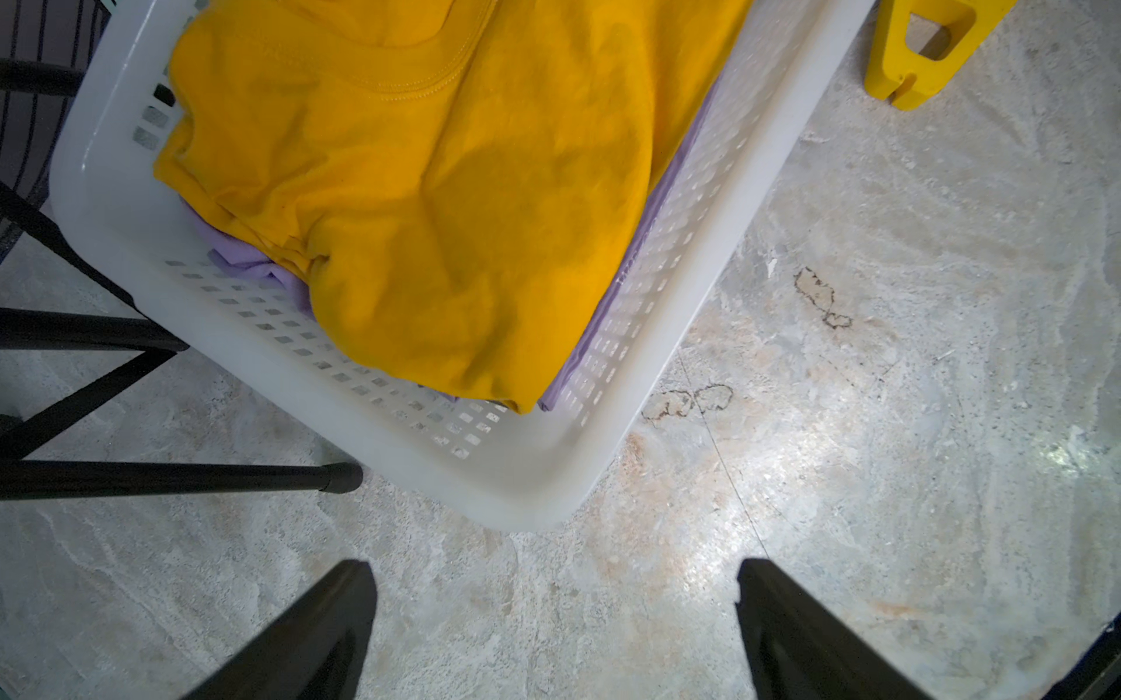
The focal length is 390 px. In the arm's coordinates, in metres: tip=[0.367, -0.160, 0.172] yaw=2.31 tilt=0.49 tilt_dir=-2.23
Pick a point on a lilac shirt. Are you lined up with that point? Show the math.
Lilac shirt: at (255, 267)
Going straight down, the gripper lands at: (569, 494)
Gap right in the picture ≈ -0.155 m
Gap up in the picture ≈ 0.091 m
Picture right, in the arm's axes = (cos(yaw), sin(yaw)) = (cos(2.31), sin(2.31)) = (-0.674, 0.739)
Picture up, in the arm's axes = (-sin(yaw), cos(yaw)) = (-0.739, -0.674)
Move = gap right × picture right + gap up × picture up = -0.155 × (-0.674, 0.739) + 0.091 × (-0.739, -0.674) = (0.037, -0.176) m
New position = tip + move = (0.367, -0.160) + (0.037, -0.176) = (0.404, -0.336) m
Length of the move = √(0.037² + (-0.176)²) = 0.180 m
Lined up (within 0.02 m)? 0.180 ≥ 0.02, so no
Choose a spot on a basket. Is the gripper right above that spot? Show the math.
Basket: at (546, 485)
Going straight down, the gripper lands at: (569, 494)
Gap right in the picture ≈ -0.009 m
Gap up in the picture ≈ 0.002 m
Picture right, in the arm's axes = (cos(yaw), sin(yaw)) = (cos(2.31), sin(2.31)) = (-0.674, 0.739)
Picture up, in the arm's axes = (-sin(yaw), cos(yaw)) = (-0.739, -0.674)
Move = gap right × picture right + gap up × picture up = -0.009 × (-0.674, 0.739) + 0.002 × (-0.739, -0.674) = (0.005, -0.008) m
New position = tip + move = (0.367, -0.160) + (0.005, -0.008) = (0.372, -0.168) m
Length of the move = √(0.005² + (-0.008)²) = 0.009 m
Lined up (within 0.02 m)? 0.009 < 0.02, so yes
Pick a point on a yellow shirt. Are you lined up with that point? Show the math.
Yellow shirt: at (454, 212)
Going straight down, the gripper lands at: (569, 494)
Gap right in the picture ≈ -0.055 m
Gap up in the picture ≈ 0.113 m
Picture right, in the arm's axes = (cos(yaw), sin(yaw)) = (cos(2.31), sin(2.31)) = (-0.674, 0.739)
Picture up, in the arm's axes = (-sin(yaw), cos(yaw)) = (-0.739, -0.674)
Move = gap right × picture right + gap up × picture up = -0.055 × (-0.674, 0.739) + 0.113 × (-0.739, -0.674) = (-0.046, -0.117) m
New position = tip + move = (0.367, -0.160) + (-0.046, -0.117) = (0.321, -0.277) m
Length of the move = √((-0.046)² + (-0.117)²) = 0.126 m
Lined up (within 0.02 m)? 0.126 ≥ 0.02, so no
